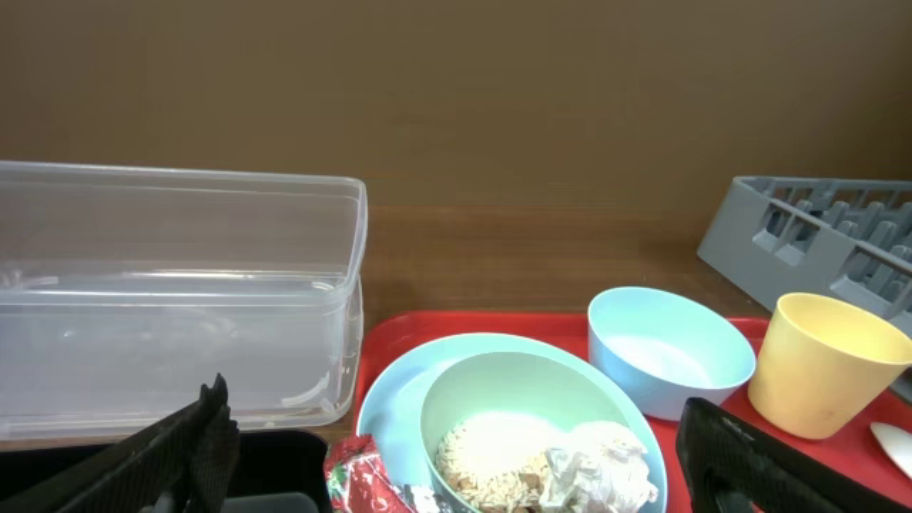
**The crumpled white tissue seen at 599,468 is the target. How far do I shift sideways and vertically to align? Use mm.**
65 mm to the right, 105 mm down

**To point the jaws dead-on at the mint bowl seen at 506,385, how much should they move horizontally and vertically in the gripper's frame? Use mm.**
33 mm to the right, 136 mm down

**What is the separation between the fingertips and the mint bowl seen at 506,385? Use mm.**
215 mm

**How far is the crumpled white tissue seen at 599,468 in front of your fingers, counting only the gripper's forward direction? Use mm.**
75 mm

